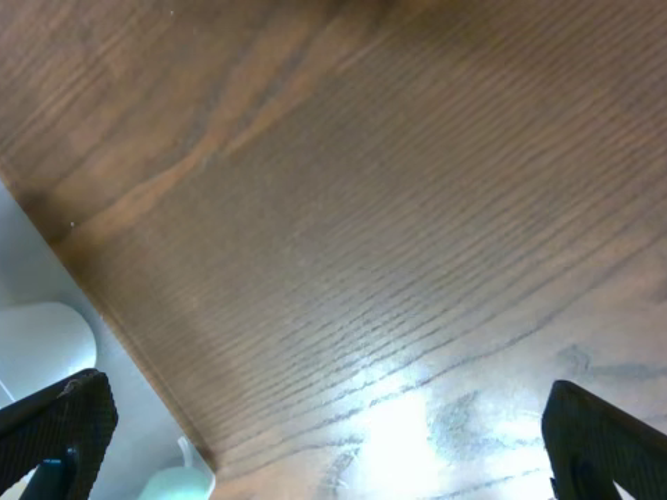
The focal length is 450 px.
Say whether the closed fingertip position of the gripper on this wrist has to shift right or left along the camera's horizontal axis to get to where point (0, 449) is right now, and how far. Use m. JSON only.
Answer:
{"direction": "left", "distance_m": 0.047}

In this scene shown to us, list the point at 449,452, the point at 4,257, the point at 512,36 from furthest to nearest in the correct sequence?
the point at 4,257
the point at 449,452
the point at 512,36

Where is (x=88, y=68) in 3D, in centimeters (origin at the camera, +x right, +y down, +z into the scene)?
(-13.7, -10.1, 24.6)

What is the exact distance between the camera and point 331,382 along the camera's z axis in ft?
0.854

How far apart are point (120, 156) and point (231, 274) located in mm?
93

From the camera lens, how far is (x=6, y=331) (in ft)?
0.718

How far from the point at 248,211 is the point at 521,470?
0.209 meters

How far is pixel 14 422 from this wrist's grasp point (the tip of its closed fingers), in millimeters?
55

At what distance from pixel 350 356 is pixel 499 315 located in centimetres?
8.3

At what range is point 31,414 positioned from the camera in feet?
0.239

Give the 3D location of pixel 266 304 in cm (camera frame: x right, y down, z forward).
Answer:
(-3.9, 3.1, 25.7)

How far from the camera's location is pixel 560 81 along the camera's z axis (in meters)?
0.209

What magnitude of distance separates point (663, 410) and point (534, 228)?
0.115 metres

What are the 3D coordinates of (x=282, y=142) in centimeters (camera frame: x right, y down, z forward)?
(-2.7, -5.7, 23.6)

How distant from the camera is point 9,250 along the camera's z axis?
0.279m

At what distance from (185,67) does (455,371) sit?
21.8 cm

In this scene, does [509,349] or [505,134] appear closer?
[505,134]

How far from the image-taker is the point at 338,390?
0.261m

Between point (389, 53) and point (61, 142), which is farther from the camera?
point (61, 142)

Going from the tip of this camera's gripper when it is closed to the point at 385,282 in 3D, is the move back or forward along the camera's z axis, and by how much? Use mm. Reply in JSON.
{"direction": "forward", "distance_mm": 148}

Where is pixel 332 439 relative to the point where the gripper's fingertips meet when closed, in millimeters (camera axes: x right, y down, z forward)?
(2, 78, 173)

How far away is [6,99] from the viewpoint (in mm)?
258

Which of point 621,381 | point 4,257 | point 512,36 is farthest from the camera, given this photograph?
point 4,257

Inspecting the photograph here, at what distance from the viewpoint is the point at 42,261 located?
0.905ft

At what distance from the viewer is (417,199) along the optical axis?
23.1 centimetres

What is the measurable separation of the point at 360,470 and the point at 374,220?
0.151m

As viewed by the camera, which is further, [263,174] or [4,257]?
[4,257]
